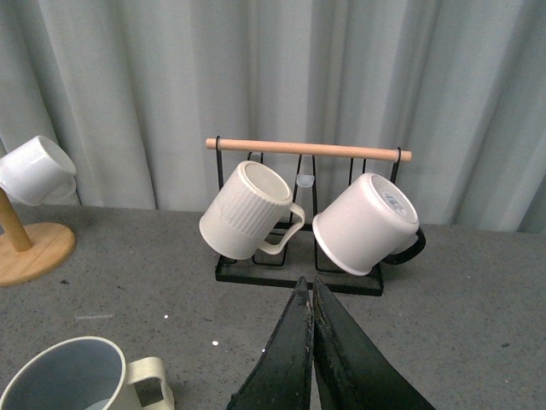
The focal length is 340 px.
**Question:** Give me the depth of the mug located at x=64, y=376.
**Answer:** 27 cm, roughly.

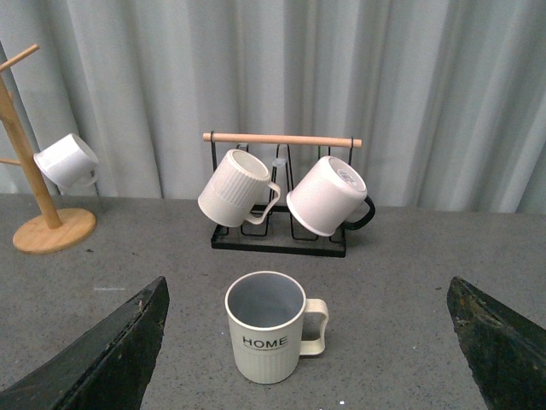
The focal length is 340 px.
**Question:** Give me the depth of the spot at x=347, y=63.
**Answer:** 58 cm, roughly.

